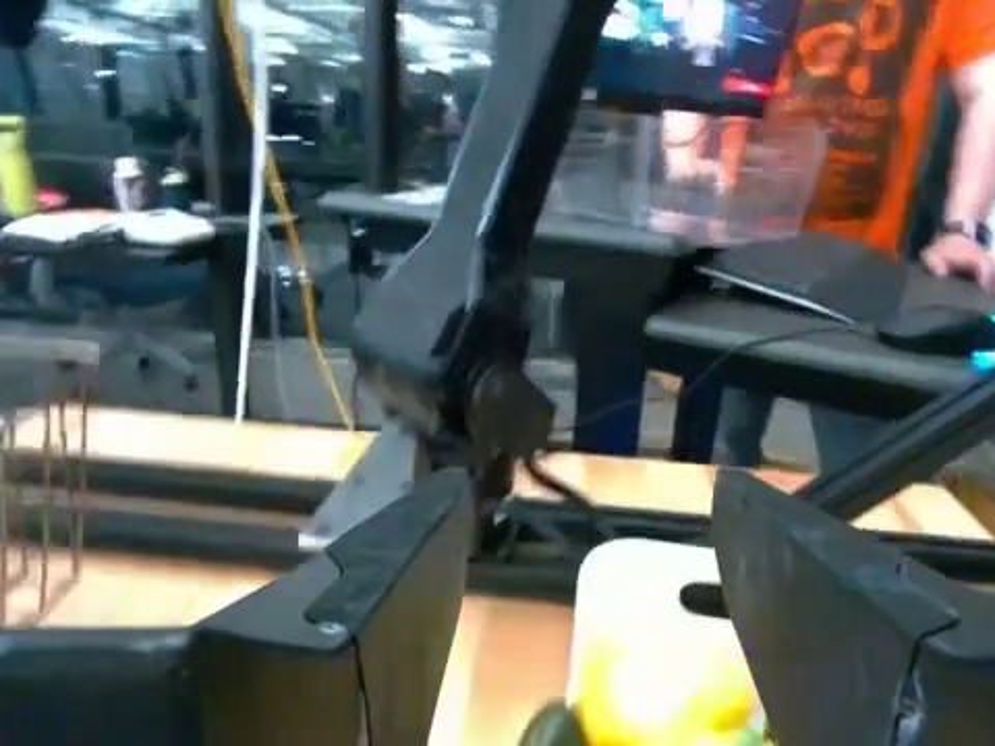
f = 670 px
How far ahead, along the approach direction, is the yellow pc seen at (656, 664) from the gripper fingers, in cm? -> 10.5 cm.
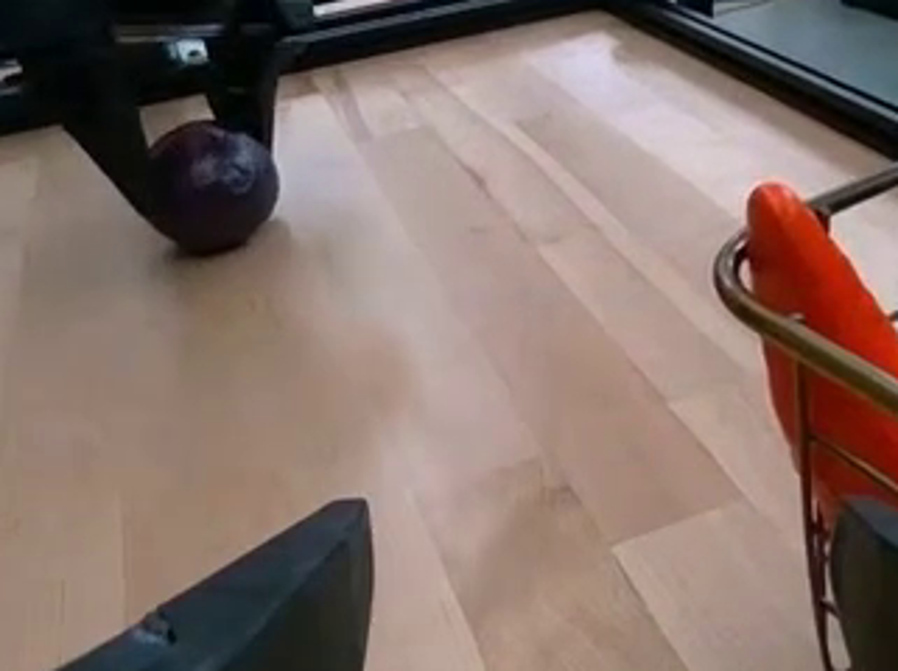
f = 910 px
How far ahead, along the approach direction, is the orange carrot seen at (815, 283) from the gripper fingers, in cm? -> 5.4 cm.
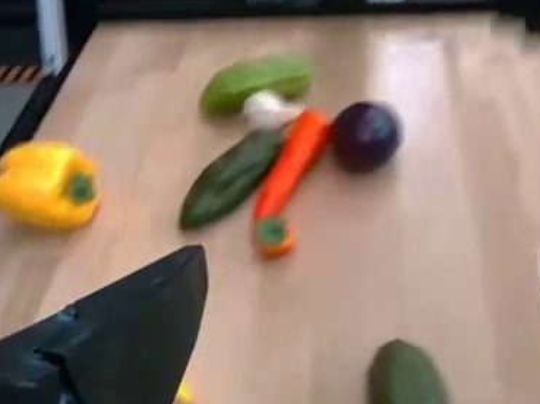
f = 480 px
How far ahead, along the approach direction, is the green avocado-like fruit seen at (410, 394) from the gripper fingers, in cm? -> 14.2 cm.
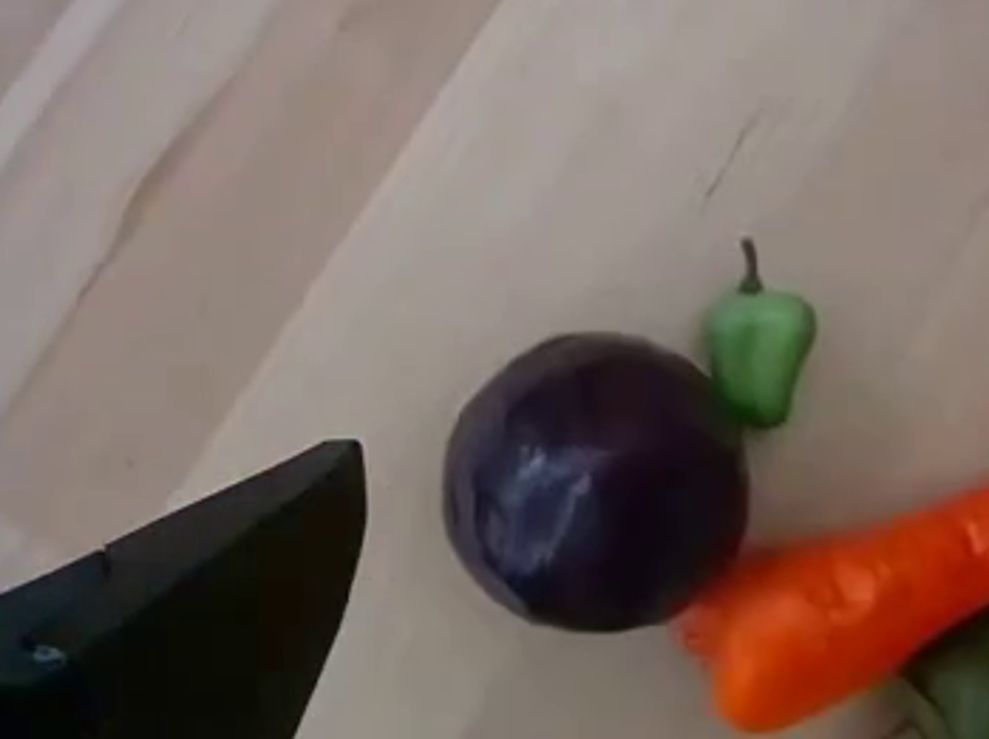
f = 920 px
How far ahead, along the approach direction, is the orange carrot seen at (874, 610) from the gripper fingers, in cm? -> 7.8 cm.
